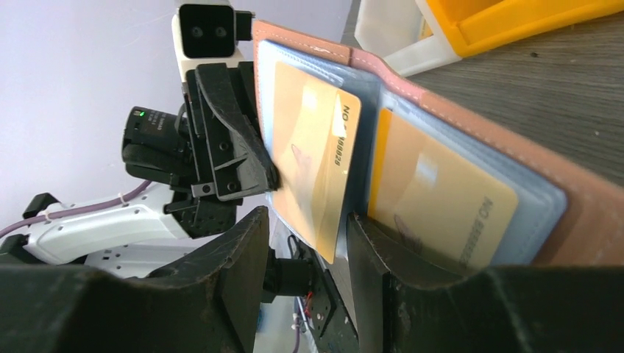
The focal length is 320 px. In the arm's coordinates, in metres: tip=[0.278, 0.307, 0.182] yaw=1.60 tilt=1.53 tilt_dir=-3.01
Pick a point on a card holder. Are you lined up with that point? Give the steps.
Card holder: at (540, 209)
Going straight down, the gripper lands at: (313, 214)
Gap right in the image ≈ 0.084 m
Gap up in the image ≈ -0.032 m
Image right, in the arm's axes = (cos(yaw), sin(yaw)) = (cos(1.60), sin(1.60)) = (-0.029, 1.000)
Image up, in the arm's axes = (-sin(yaw), cos(yaw)) = (-1.000, -0.029)
Move = gap right × image right + gap up × image up = 0.084 × (-0.029, 1.000) + (-0.032) × (-1.000, -0.029) = (0.030, 0.085) m
New position = tip + move = (0.278, 0.307) + (0.030, 0.085) = (0.308, 0.392) m
Length of the move = √(0.030² + 0.085²) = 0.090 m
Lined up (within 0.02 m)? 0.090 ≥ 0.02, so no
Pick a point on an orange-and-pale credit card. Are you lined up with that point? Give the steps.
Orange-and-pale credit card: at (317, 109)
Going straight down, the gripper lands at: (313, 214)
Gap right in the image ≈ 0.041 m
Gap up in the image ≈ 0.025 m
Image right, in the arm's axes = (cos(yaw), sin(yaw)) = (cos(1.60), sin(1.60)) = (-0.029, 1.000)
Image up, in the arm's axes = (-sin(yaw), cos(yaw)) = (-1.000, -0.029)
Move = gap right × image right + gap up × image up = 0.041 × (-0.029, 1.000) + 0.025 × (-1.000, -0.029) = (-0.026, 0.040) m
New position = tip + move = (0.278, 0.307) + (-0.026, 0.040) = (0.252, 0.347) m
Length of the move = √((-0.026)² + 0.040²) = 0.048 m
Lined up (within 0.02 m)? 0.048 ≥ 0.02, so no
